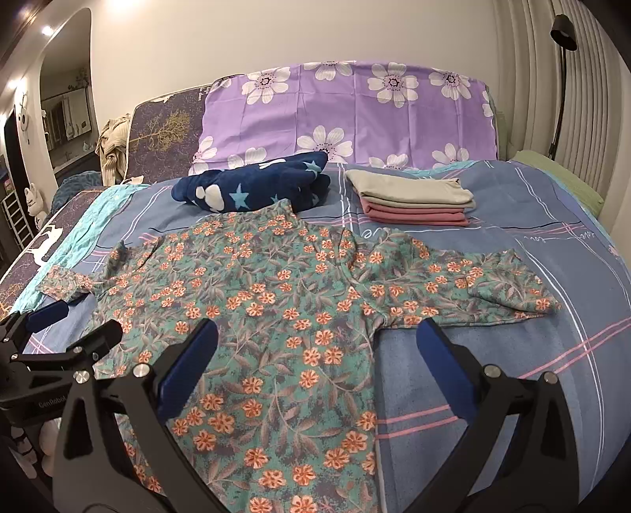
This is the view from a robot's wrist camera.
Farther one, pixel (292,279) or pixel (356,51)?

pixel (356,51)

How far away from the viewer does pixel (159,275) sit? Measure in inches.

13.3

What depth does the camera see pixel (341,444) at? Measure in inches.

5.6

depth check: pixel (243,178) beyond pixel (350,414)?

yes

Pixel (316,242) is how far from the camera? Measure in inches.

14.8

